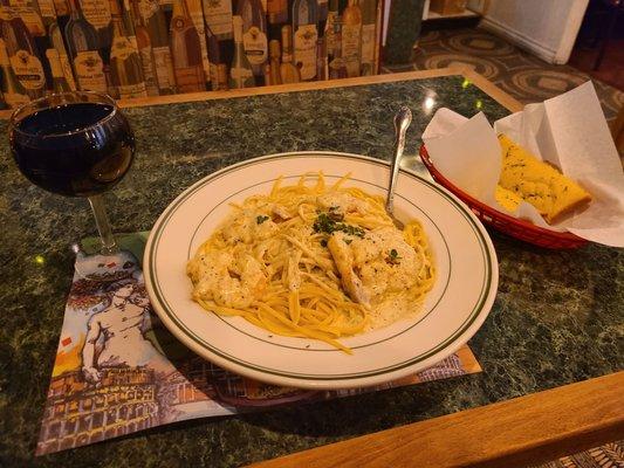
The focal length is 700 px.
- closer one (the white dinner plate at 315,356, the red bread basket at 505,219): The white dinner plate.
- approx. length of the fettuccine alfredo pasta at 314,262: 0.205 meters.
- the illustrated paper placemat at 152,363 max extent: 0.323 meters.
- the white dinner plate at 315,356 longest visible dimension: 0.276 meters.
- direct distance the white dinner plate at 315,356–the napkin at 549,142: 0.418 meters.
